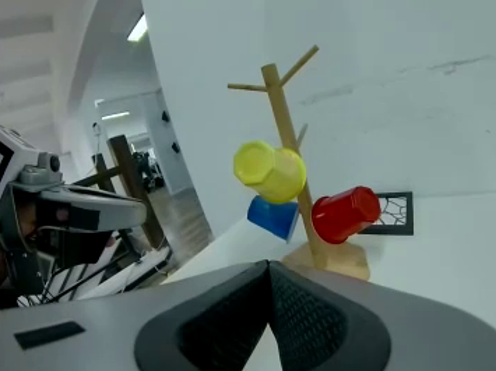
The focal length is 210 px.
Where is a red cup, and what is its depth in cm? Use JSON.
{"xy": [338, 216], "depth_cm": 26.1}
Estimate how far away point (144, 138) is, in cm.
454.7
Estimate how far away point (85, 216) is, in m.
0.145
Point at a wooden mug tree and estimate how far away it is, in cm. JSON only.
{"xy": [345, 258], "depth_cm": 33.8}
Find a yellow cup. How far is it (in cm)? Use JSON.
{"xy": [274, 172], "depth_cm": 21.1}
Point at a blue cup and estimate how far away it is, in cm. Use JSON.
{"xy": [277, 219], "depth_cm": 31.6}
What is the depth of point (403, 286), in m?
0.253
